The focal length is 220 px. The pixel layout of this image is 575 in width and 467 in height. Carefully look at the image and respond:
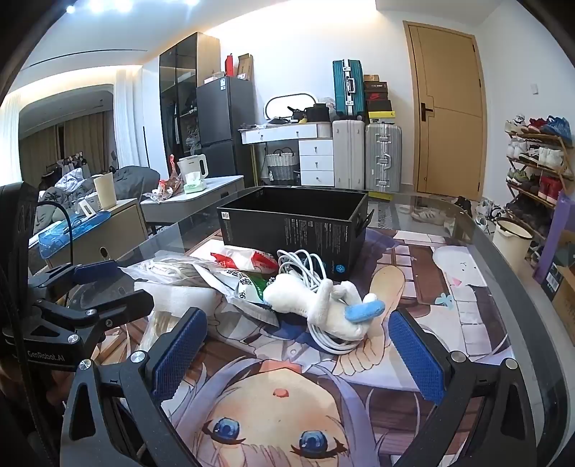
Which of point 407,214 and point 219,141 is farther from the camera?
point 219,141

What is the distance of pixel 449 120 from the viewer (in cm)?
168.5

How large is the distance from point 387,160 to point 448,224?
5.339 feet

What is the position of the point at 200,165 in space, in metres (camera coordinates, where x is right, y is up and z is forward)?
(-0.679, 0.579, 1.354)

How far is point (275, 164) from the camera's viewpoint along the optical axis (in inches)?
88.70

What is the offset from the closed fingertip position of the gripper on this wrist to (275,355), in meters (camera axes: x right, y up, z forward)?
(-0.019, -0.050, 0.033)

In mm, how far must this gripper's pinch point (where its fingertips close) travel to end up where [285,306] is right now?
44

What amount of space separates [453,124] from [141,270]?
277.8 cm

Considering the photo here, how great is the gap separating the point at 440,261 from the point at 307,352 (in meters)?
0.227

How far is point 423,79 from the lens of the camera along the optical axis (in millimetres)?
1559

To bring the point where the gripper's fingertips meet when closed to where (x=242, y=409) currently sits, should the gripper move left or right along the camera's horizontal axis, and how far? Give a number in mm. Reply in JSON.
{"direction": "left", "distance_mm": 40}

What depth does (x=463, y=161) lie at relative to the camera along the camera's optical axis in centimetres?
184.4

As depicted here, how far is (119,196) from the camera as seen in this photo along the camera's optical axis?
52.31 inches

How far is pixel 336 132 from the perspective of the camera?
181.4 cm

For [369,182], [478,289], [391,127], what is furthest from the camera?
[369,182]

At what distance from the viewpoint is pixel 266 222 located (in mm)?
249

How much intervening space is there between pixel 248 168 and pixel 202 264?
8.111 feet

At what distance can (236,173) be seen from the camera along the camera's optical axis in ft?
7.584

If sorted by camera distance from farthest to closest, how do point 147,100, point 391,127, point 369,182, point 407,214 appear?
point 147,100
point 369,182
point 391,127
point 407,214

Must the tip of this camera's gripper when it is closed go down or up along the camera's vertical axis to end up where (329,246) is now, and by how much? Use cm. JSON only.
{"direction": "up", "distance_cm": 3.9}

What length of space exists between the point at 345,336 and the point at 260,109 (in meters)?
2.828

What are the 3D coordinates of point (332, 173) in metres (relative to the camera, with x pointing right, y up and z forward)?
(0.339, 0.738, 2.052)

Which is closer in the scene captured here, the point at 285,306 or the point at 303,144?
the point at 285,306

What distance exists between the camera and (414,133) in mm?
1931

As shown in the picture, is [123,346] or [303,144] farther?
[303,144]

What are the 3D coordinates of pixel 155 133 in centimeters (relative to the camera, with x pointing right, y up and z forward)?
(-208.0, 168.8, 238.5)

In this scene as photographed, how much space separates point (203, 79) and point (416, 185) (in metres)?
2.878
